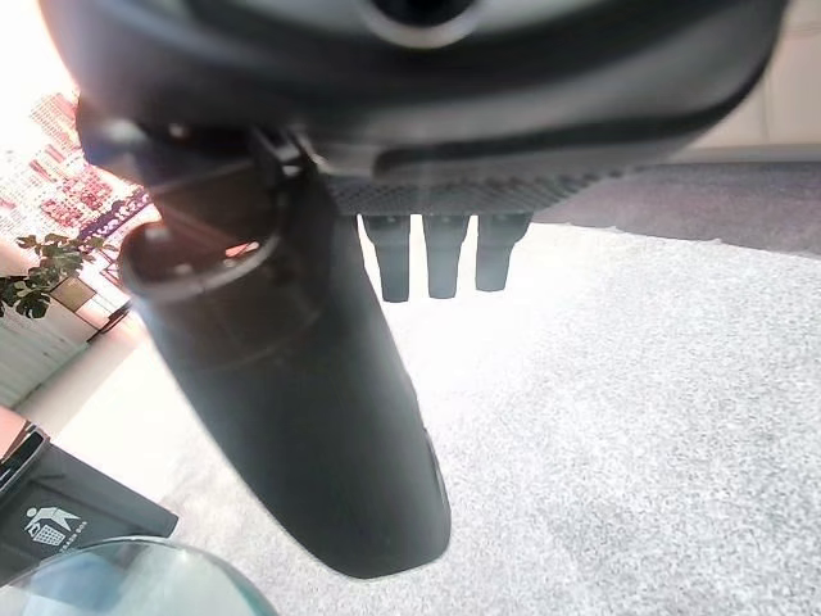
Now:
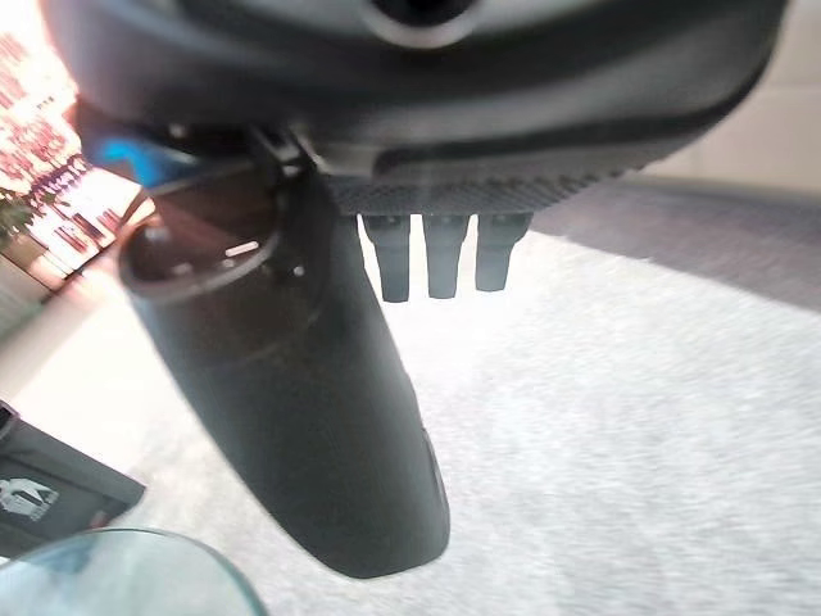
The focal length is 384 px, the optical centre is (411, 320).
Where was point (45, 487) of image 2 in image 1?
[74, 515]
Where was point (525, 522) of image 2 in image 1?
[609, 547]
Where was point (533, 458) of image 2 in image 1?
[609, 469]
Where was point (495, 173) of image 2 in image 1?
on the gripper
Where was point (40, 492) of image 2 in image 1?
[68, 521]
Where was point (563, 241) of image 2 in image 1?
[612, 232]
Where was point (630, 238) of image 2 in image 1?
[692, 220]
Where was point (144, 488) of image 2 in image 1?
[176, 518]
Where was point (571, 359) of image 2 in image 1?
[641, 354]
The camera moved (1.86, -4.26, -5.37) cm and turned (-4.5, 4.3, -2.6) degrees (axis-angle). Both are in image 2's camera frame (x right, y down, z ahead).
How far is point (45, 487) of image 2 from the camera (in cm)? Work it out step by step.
Same point in image 1: (74, 515)
Lens distortion: small
Without the rotation = (74, 515) rotated by (4.5, -4.3, 2.6) degrees = (25, 474)
Disparity in x = 25 - 45 = -20 px
Pixels from centre = 25 - 411 = -386 px
Depth = (focal length * move right - pixels from centre * move ahead) / disparity = (384 * 1.86 - (-386) * (-5.37)) / (-20) = (714.24 - 2072.82) / (-20) = -1358.58 / (-20) = 67.9 cm
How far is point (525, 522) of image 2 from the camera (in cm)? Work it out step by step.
Same point in image 1: (609, 547)
Lens distortion: small
Without the rotation = (609, 547) rotated by (4.5, -4.3, 2.6) degrees = (558, 509)
Disparity in x = 558 - 525 = 33 px
Pixels from centre = 558 - 411 = 147 px
Depth = (focal length * move right - pixels from centre * move ahead) / disparity = (384 * 1.86 - 147 * (-5.37)) / 33 = (714.24 - (-789.39)) / 33 = 1503.63 / 33 = 45.6 cm
